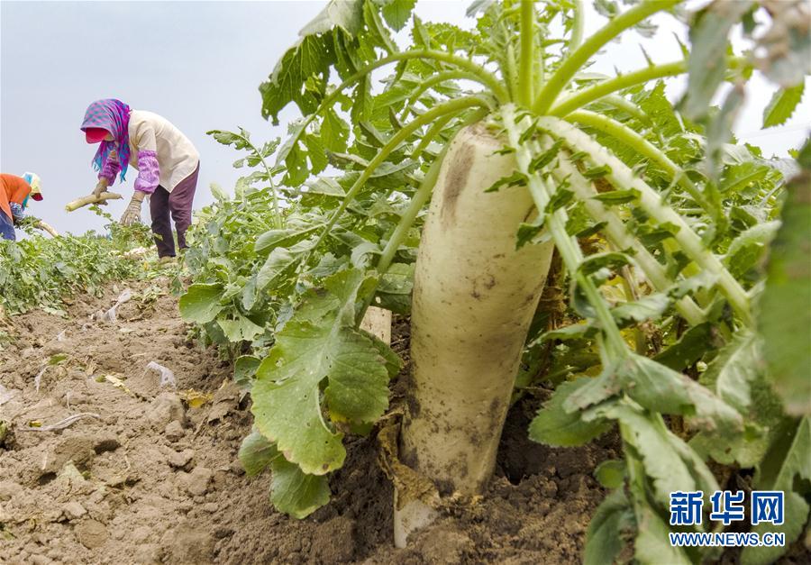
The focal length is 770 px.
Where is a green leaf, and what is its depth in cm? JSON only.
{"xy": [318, 363], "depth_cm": 58.8}
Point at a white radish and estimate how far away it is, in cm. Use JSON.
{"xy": [467, 320], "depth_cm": 59.4}
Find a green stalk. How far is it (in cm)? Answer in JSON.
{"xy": [563, 239], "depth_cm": 45.0}
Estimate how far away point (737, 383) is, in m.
0.406
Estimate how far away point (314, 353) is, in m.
0.595
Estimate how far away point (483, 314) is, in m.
0.587
